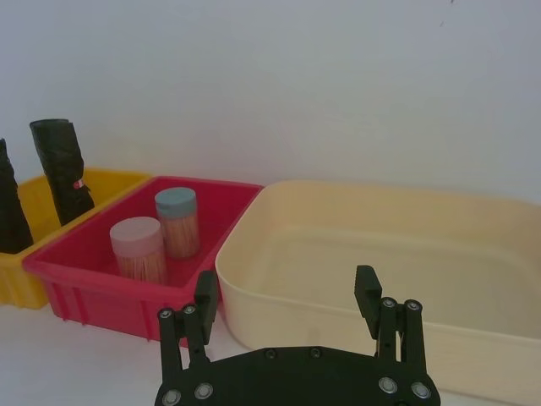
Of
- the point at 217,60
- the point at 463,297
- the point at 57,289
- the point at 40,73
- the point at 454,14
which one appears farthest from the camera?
the point at 40,73

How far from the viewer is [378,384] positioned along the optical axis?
10.2 cm

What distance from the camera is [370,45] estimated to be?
44.5cm

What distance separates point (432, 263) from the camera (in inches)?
16.96

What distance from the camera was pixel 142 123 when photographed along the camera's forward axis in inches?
22.20

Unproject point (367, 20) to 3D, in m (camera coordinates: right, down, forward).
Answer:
(0.127, -0.239, 0.435)

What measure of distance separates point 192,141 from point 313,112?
0.674 ft

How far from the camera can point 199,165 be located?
1.875 ft

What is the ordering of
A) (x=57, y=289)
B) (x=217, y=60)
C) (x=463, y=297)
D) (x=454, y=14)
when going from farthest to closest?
(x=217, y=60)
(x=454, y=14)
(x=463, y=297)
(x=57, y=289)

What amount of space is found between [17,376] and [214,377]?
0.281 metres

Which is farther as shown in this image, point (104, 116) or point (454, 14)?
point (104, 116)

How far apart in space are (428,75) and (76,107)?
57.0cm

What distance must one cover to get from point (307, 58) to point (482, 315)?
384 millimetres

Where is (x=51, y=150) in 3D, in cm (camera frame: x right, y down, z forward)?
(-28.2, -6.6, 42.4)

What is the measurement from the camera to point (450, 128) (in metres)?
0.463

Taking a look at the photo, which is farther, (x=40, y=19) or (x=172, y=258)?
(x=40, y=19)

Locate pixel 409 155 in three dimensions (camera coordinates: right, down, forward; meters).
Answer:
(0.204, -0.069, 0.488)

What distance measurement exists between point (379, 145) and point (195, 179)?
0.279 m

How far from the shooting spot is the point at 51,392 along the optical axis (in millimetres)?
270

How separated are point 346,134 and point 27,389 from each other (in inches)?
18.17

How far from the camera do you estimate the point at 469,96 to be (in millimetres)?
442

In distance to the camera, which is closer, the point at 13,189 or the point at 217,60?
the point at 13,189

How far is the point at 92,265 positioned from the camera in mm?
392
